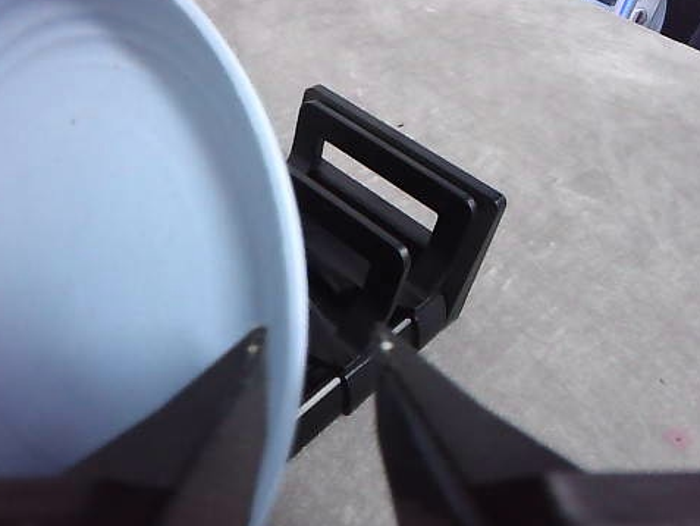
What is the remaining forward travel for the fingers to reach the plate seen at x=72, y=224?
[A] 1.9 cm
[B] 7.7 cm
[C] 3.8 cm
[D] 0.9 cm
=> [B]
In the left-right direction, how far is the plate seen at x=72, y=224 from the fingers?
[A] right 7.6 cm
[B] left 7.6 cm
=> [B]
